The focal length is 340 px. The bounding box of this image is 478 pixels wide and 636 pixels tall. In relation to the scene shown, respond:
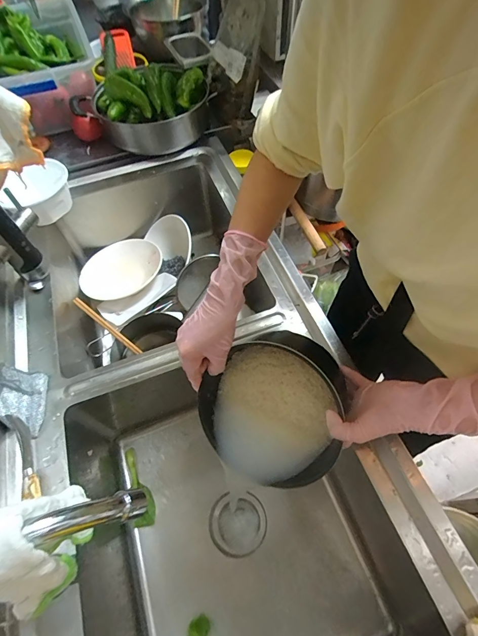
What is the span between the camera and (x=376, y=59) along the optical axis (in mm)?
213

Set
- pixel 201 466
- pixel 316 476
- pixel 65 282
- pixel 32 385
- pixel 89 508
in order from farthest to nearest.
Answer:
pixel 65 282, pixel 201 466, pixel 32 385, pixel 316 476, pixel 89 508

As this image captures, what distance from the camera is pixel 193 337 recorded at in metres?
0.42

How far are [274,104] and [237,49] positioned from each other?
65.9cm

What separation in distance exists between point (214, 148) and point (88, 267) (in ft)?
1.56

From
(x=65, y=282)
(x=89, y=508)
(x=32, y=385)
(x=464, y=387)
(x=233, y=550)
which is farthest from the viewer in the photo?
(x=65, y=282)

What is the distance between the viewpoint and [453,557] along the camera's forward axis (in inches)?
17.23

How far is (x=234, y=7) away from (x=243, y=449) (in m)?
1.04

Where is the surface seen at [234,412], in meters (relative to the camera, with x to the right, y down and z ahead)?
(-0.007, 0.145, 0.520)

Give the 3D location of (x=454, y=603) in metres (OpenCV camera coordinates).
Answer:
(0.255, 0.337, 0.401)

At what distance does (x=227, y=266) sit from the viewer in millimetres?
413

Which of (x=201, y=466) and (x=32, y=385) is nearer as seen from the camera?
(x=32, y=385)

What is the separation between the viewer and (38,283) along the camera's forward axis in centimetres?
69.4

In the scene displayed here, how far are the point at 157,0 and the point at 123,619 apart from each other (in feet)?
5.72

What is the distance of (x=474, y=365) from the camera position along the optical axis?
0.40 m

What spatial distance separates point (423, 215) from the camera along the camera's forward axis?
276mm

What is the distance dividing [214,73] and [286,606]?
1238 millimetres

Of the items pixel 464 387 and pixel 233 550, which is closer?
pixel 464 387

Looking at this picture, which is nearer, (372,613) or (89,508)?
(89,508)

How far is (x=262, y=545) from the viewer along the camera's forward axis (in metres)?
0.66

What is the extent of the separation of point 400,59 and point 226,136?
833mm

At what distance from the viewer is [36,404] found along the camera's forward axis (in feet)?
1.80

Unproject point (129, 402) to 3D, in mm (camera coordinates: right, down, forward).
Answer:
(-208, 162, 649)
